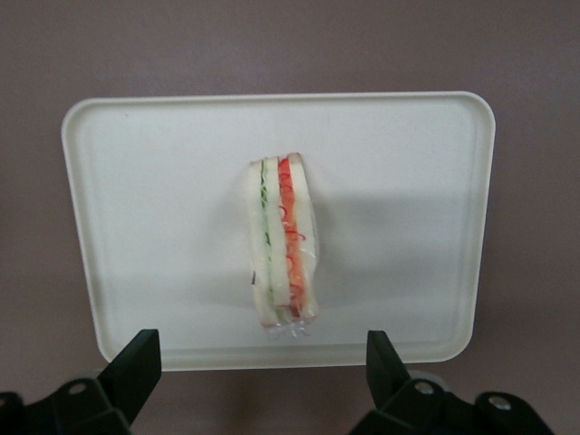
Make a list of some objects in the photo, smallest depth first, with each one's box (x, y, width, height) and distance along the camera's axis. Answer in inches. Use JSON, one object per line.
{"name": "wrapped sandwich", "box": [247, 153, 71, 181], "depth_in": 10.4}
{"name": "white tray", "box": [62, 92, 433, 278], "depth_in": 12.8}

